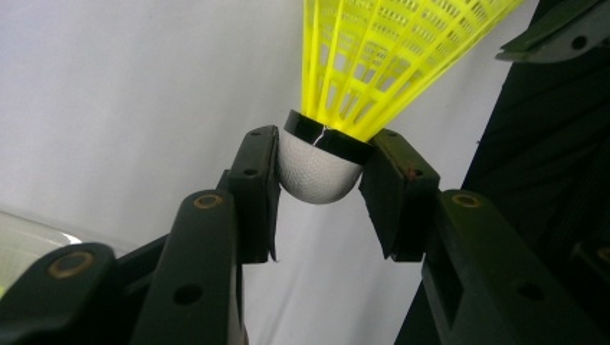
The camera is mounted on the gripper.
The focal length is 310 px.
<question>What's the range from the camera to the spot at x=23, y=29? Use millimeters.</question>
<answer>Roughly 157 millimeters.</answer>
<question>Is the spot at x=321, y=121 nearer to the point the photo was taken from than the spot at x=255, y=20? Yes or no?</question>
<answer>yes</answer>
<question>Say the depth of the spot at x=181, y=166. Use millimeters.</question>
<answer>I'd estimate 175 millimeters.</answer>
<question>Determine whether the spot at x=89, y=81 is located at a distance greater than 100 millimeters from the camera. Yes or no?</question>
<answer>yes</answer>
